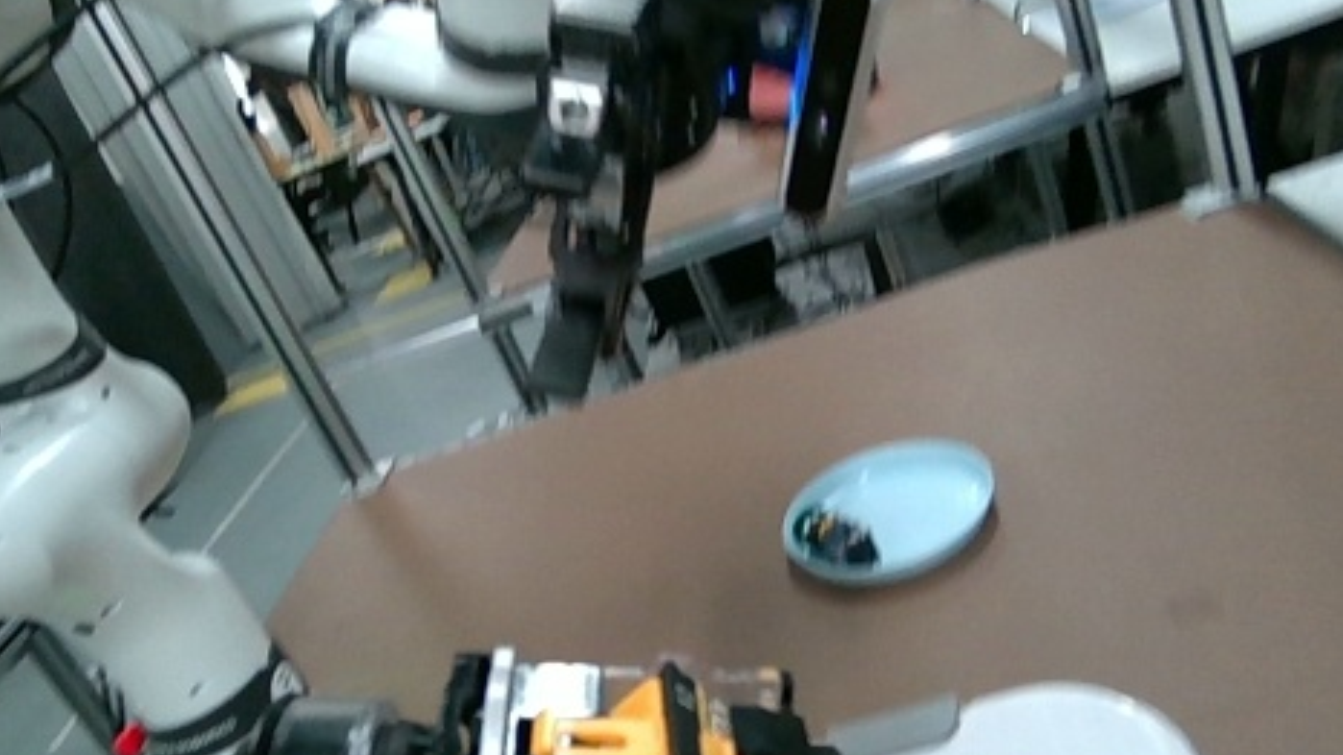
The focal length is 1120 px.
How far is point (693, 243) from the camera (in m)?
1.939
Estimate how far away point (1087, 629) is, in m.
0.757
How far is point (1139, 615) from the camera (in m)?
0.750
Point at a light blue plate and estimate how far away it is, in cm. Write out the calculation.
Location: (920, 497)
Endpoints: (785, 548), (993, 479)
Size in the image = √((993 − 785)² + (548 − 479)²) = 219 px
Actual size ≈ 18.3 cm
Distance from the camera = focal length × actual size ÷ size in the image = 1120 × 18.3 ÷ 219 = 93.6 cm
